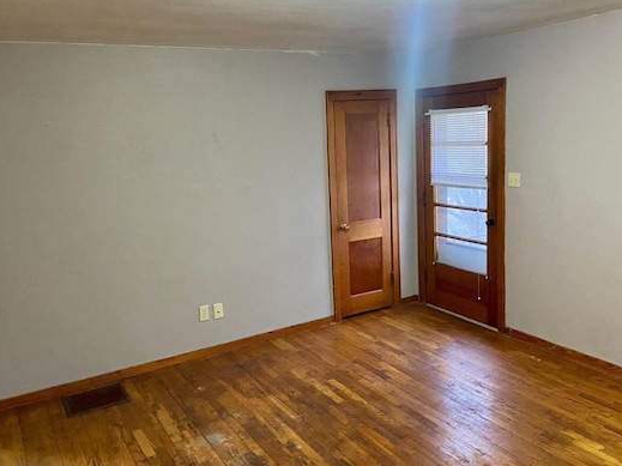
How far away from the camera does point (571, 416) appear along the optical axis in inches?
124

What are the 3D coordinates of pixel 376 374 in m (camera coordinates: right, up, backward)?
(0.46, -0.99, -3.85)

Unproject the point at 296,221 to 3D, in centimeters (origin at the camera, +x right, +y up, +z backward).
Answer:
(-12, 10, -461)

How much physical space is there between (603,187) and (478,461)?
1.96 metres

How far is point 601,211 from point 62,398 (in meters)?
3.81

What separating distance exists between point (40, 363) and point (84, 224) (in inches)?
38.1

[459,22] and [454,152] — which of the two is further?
[454,152]

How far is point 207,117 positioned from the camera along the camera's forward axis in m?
4.11

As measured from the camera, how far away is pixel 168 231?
4064 mm

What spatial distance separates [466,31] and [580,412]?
259 centimetres

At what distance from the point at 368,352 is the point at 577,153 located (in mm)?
2069

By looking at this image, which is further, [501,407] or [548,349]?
[548,349]

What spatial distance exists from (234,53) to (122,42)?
826mm

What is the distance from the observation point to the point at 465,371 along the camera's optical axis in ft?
12.5

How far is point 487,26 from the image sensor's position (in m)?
3.65

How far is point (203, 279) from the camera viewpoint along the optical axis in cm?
425

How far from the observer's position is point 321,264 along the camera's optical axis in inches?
188

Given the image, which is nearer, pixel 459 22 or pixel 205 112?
pixel 459 22

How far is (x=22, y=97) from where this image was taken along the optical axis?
3.50 m

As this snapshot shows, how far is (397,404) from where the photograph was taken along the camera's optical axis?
341cm

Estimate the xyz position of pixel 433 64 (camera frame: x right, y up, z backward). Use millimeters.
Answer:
(1067, 1473, -4754)
